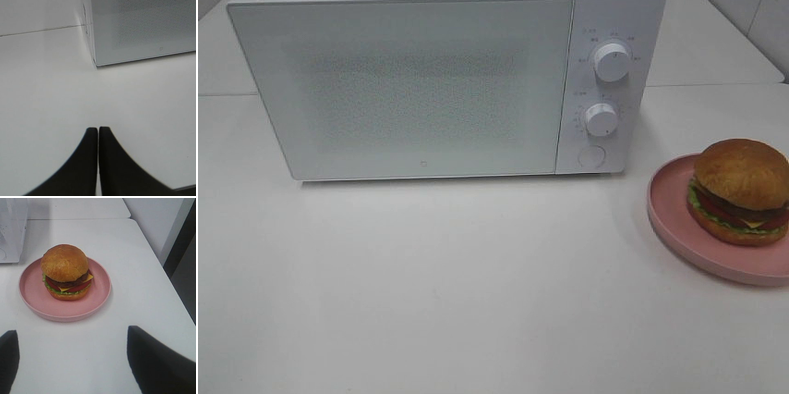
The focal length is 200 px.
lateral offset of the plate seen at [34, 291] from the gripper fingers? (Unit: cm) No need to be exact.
Around 8cm to the left.
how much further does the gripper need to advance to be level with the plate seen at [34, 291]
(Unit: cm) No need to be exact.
33cm forward.
